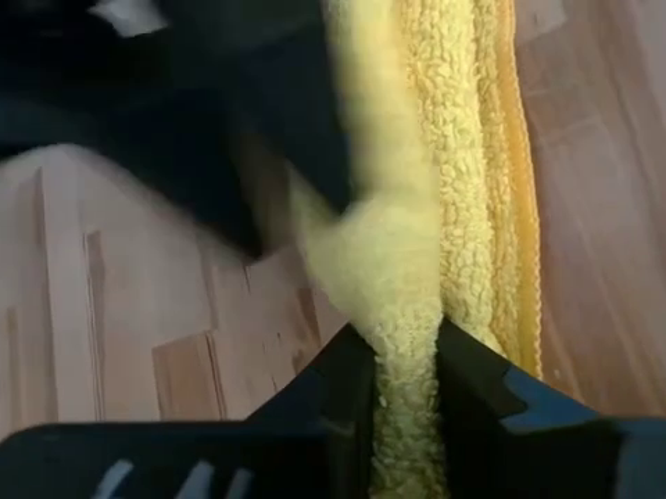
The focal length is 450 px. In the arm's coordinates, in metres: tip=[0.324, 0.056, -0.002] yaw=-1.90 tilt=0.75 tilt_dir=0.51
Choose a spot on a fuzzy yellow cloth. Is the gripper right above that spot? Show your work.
Fuzzy yellow cloth: at (441, 208)
Where the gripper would land: (419, 325)
Error right in the image ≈ 0.014 m
Error up in the image ≈ 0.027 m
Image right, in the arm's axes = (cos(yaw), sin(yaw)) = (cos(-1.90), sin(-1.90)) = (-0.323, -0.946)
Image up, in the arm's axes = (-sin(yaw), cos(yaw)) = (0.946, -0.323)
Move = error right * image right + error up * image up = 0.014 * (-0.323, -0.946) + 0.027 * (0.946, -0.323) = (0.021, -0.022) m
Target = tip + move = (0.324, 0.056) + (0.021, -0.022) = (0.345, 0.034) m
Length of the move = sqrt(0.021^2 + (-0.022)^2) = 0.030 m
Lined up (within 0.02 m)? 0.030 >= 0.02, so no
